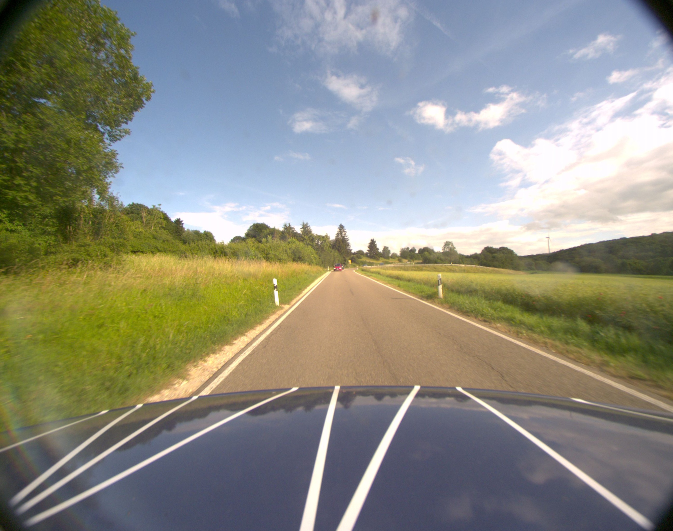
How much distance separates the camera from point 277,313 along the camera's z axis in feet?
27.5

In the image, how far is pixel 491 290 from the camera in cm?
897

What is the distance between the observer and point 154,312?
17.9ft

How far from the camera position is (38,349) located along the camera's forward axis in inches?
129

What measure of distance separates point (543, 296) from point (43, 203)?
13.6 m

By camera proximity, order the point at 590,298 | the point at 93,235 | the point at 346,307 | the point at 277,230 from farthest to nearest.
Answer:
the point at 277,230
the point at 93,235
the point at 346,307
the point at 590,298

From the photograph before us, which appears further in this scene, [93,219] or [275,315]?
[93,219]

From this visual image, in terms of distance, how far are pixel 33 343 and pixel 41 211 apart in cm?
546

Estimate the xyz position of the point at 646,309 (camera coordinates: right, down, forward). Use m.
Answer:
(6.19, 0.84, 4.73)

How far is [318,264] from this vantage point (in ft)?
150

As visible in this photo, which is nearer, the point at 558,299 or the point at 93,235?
the point at 558,299

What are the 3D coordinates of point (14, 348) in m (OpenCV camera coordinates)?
(-4.26, 1.06, 3.11)

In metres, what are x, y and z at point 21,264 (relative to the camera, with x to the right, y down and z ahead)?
(-11.77, -0.12, 8.78)

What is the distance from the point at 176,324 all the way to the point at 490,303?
31.9ft

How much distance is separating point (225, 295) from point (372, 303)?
18.7 ft

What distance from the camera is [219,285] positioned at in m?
9.64

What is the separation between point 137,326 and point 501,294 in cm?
1073

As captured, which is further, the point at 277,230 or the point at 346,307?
the point at 277,230

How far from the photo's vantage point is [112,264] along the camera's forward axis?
453 inches

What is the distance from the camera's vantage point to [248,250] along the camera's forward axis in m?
23.1

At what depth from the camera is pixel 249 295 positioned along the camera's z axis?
9.79 meters

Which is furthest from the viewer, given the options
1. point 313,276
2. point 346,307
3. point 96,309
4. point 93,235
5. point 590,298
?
point 313,276

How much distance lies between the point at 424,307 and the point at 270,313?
5.54m
